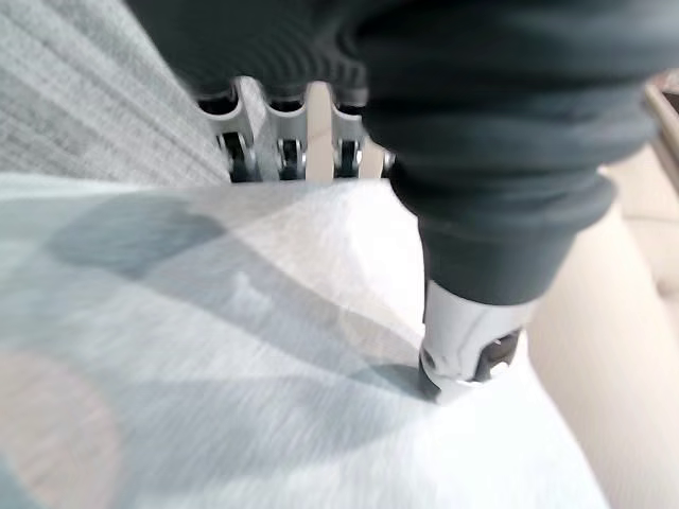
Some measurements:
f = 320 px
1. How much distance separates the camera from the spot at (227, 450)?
around 10 cm
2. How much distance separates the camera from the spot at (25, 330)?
around 12 cm
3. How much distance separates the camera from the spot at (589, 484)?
around 13 cm
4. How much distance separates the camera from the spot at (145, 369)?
around 12 cm
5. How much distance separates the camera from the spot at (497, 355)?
around 10 cm
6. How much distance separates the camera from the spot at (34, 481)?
around 9 cm
